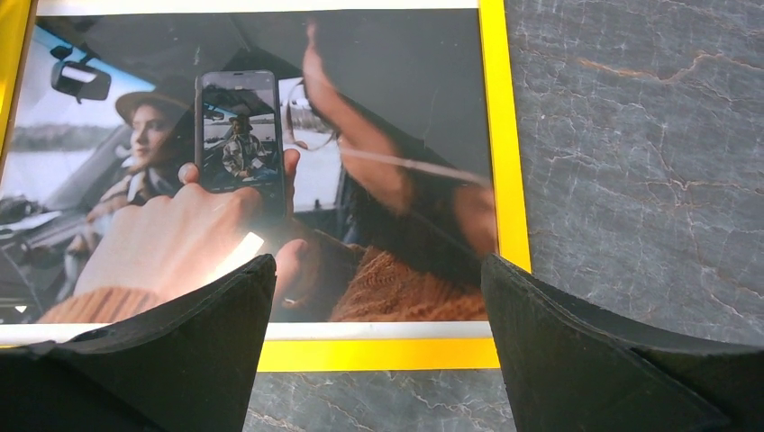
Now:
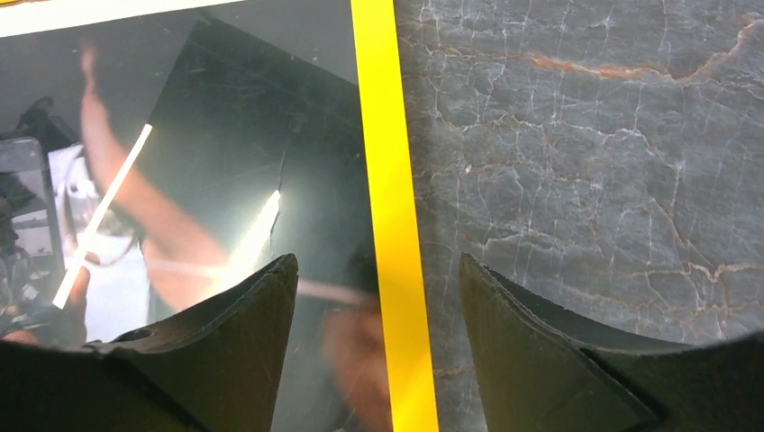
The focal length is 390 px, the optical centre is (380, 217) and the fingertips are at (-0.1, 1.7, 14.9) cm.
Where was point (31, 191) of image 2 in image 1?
[265, 102]
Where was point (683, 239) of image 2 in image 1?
[667, 165]
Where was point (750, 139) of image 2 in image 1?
[701, 115]
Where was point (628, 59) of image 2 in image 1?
[635, 67]
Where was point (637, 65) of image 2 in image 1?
[639, 70]
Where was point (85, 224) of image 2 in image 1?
[299, 124]
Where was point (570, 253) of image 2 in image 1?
[602, 168]
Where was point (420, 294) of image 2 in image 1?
[520, 186]
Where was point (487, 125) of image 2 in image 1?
[554, 94]
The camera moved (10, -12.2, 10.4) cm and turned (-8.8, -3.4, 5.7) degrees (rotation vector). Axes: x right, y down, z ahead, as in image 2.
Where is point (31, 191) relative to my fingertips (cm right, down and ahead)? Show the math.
Match in image 1: (265, 102)
Lens distortion: small
Corrected for the turn = (265, 102) rotated by (8.8, 3.4, -5.7) degrees = (270, 48)
Shift in x = 270 - 31 = 239 px
Pixels from centre = 270 - 380 = -110 px
Depth = (focal length * move right - pixels from centre * move ahead) / shift = (390 * 10 - (-110) * 10.4) / 239 = (3900 - (-1144)) / 239 = 5044 / 239 = 21.1 cm
Right of the camera: about -19.1 cm
Down from the camera: about -1.4 cm
From the fingertips = (right, down, depth) - fingertips = (-19.1, -1.4, 21.1) - (-0.1, 1.7, 14.9) = (-19.0, -3.1, 6.2) cm
If I closed now, would that point be between the fingertips? no
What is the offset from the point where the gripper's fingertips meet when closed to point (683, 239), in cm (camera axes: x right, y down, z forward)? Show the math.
Match in image 1: (667, 165)
Lens distortion: small
Corrected for the turn = (667, 165) rotated by (8.8, 3.4, -5.7) degrees = (707, 66)
Shift in y = 66 - 239 = -173 px
Pixels from centre = 66 - 217 = -151 px
Depth = (focal length * move down - pixels from centre * move ahead) / shift = (390 * (-12.2) - (-151) * 10.4) / (-173) = (-4758 - (-1570.4)) / (-173) = -3187.6 / (-173) = 18.4 cm
Right of the camera: about 14.5 cm
Down from the camera: about 1.1 cm
From the fingertips = (right, down, depth) - fingertips = (14.5, 1.1, 18.4) - (-0.1, 1.7, 14.9) = (14.6, -0.6, 3.5) cm
If I closed now, would that point be between the fingertips? no
